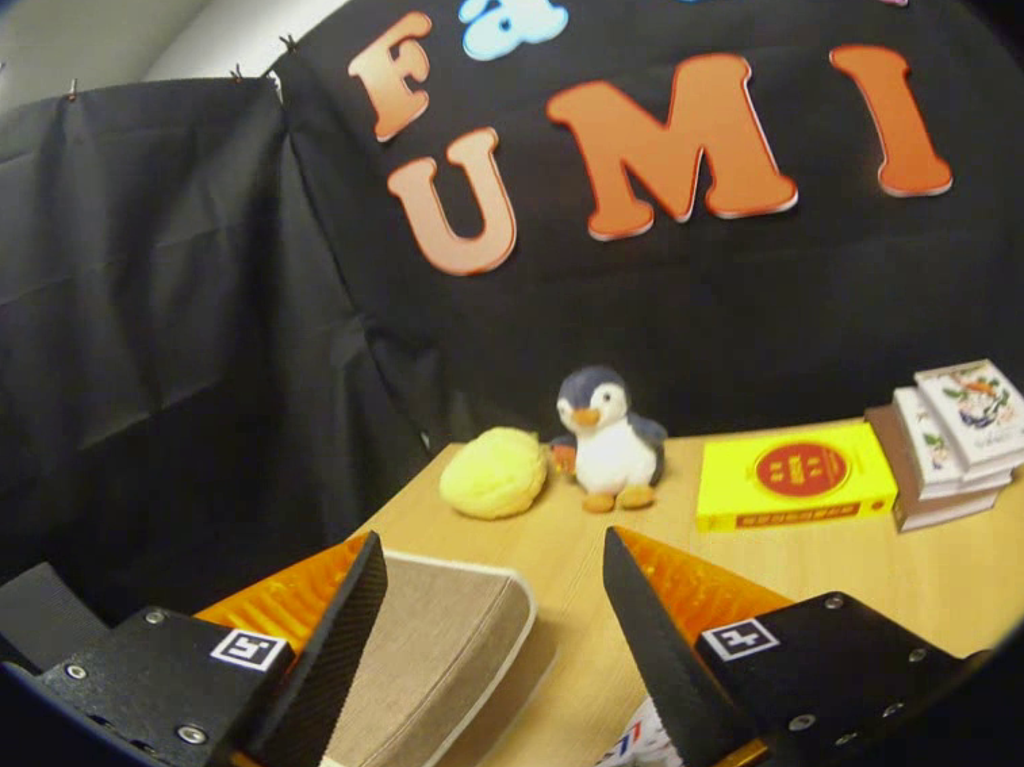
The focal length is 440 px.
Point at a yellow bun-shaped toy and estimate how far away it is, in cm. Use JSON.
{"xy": [494, 475], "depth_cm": 62.4}
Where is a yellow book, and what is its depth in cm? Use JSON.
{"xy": [782, 478], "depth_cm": 45.3}
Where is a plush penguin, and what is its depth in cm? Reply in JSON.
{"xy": [609, 451], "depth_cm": 58.4}
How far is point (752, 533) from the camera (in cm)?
42.7
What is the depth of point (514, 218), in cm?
83.5
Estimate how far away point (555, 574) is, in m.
0.49
